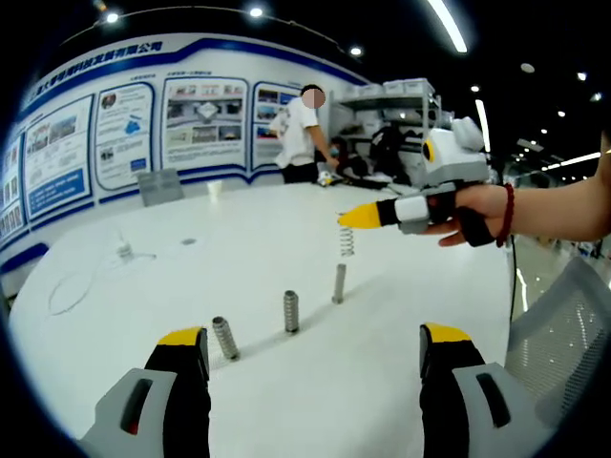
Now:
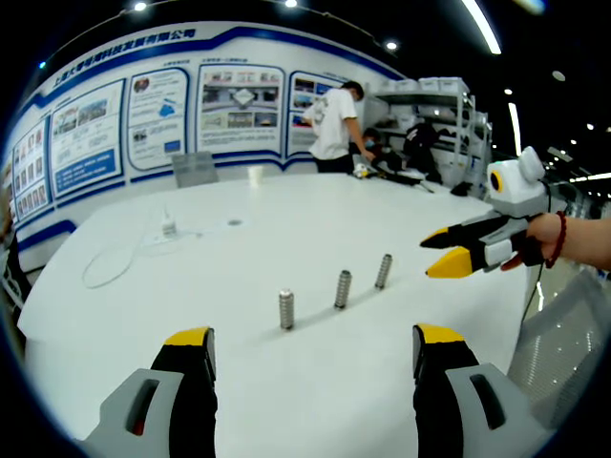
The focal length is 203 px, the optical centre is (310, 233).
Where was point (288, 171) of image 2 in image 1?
[254, 184]
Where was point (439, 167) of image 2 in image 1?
[407, 169]
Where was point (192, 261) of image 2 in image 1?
[144, 285]
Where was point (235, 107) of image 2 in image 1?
[199, 121]
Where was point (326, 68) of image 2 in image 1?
[289, 77]
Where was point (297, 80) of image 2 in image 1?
[261, 91]
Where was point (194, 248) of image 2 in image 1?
[147, 271]
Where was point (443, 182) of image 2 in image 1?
[412, 184]
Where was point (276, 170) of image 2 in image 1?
[242, 184]
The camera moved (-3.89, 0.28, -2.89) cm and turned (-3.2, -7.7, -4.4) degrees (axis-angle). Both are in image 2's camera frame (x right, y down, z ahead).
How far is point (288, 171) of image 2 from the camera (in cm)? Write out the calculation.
Same point in image 1: (254, 184)
Lens distortion: small
Corrected for the turn = (254, 184) rotated by (3.2, 7.7, 4.4) degrees = (286, 170)
Disparity in x = 286 - 288 = -2 px, too small to triangulate
Depth by eye ~ 237.5 cm
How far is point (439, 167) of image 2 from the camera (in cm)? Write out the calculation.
Same point in image 1: (407, 169)
Lens distortion: too large to triangulate
Depth by eye ~ 196.6 cm
